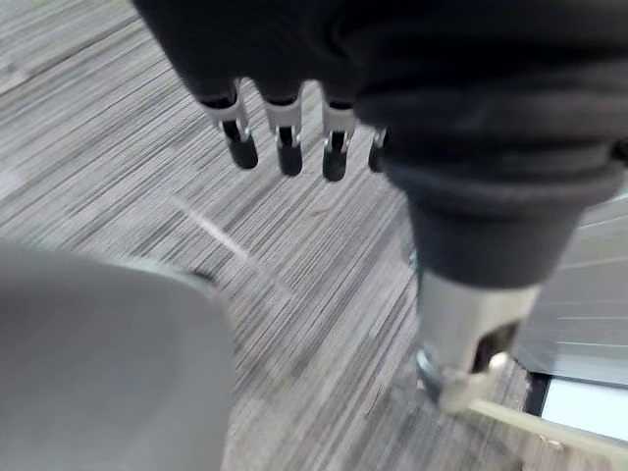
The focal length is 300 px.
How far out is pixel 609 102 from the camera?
0.170 feet

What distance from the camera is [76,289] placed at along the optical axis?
0.614ft

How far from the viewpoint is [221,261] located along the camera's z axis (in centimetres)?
56.5

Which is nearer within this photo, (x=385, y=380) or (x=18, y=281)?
(x=18, y=281)

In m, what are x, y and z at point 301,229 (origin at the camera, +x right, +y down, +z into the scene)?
(-0.045, -0.032, 0.654)

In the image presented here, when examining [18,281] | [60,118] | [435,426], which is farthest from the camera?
[435,426]

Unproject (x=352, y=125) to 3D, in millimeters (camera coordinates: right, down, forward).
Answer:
(17, -66, 166)

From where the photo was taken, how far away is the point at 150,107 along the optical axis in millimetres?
579

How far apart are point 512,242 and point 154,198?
0.595 meters

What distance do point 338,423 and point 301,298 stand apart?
254mm

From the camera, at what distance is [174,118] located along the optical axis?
1.947 feet

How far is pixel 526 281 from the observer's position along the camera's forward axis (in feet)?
0.266

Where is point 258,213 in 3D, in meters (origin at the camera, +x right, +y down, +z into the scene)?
(-0.134, -0.063, 0.620)

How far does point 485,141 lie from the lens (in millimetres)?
60

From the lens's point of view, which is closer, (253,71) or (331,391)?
(253,71)

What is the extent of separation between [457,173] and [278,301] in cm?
55.7

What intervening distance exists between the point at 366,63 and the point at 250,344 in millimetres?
564

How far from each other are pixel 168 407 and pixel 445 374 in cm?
18.7

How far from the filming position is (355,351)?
0.637 metres

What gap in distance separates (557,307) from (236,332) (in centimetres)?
61.6

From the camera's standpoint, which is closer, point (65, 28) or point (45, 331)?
point (45, 331)

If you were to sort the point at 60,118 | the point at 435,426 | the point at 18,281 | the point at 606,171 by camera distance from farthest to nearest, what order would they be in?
the point at 435,426, the point at 60,118, the point at 18,281, the point at 606,171

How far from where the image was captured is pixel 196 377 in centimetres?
22.2
